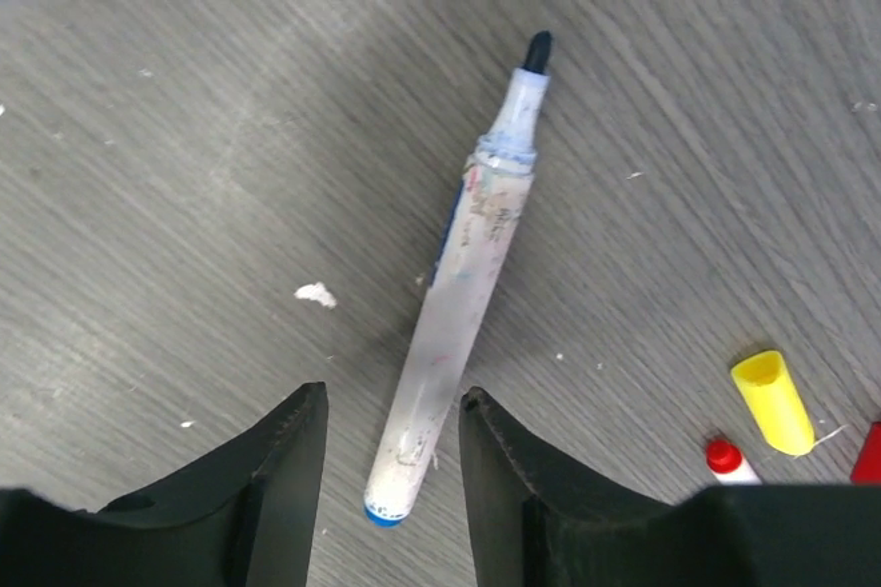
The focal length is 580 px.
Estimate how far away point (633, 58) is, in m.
0.118
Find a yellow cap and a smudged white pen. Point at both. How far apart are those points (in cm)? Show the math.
Yellow cap: at (762, 379), depth ~ 15.1 cm
Smudged white pen: at (499, 166), depth ~ 11.8 cm
Difference in the image plane ~ 8.9 cm
Depth difference = 15.1 - 11.8 = 3.3 cm
Total distance = sqrt(difference in the image plane**2 + depth difference**2) = sqrt(8.9**2 + 3.3**2) = 9.5 cm
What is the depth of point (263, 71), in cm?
12.3
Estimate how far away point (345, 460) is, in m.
0.181
